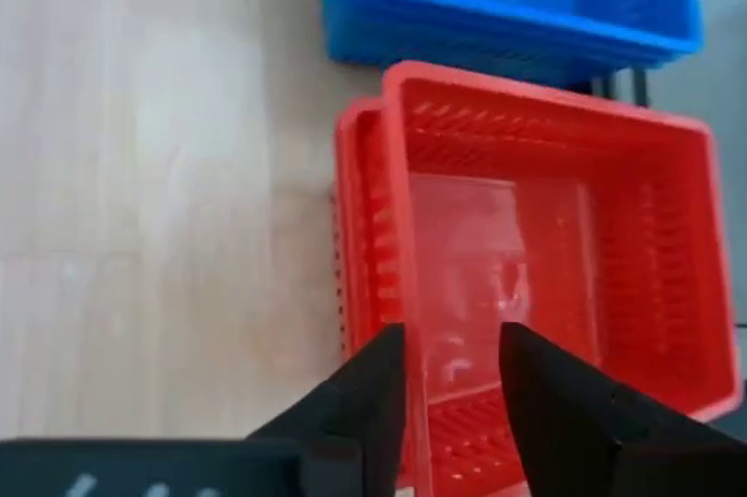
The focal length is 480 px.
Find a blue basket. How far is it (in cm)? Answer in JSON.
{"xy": [556, 38], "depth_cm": 17.2}
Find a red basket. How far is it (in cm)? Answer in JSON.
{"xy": [533, 211], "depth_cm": 21.8}
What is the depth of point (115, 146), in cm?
16.5
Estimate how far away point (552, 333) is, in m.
0.219
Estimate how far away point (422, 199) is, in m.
0.193
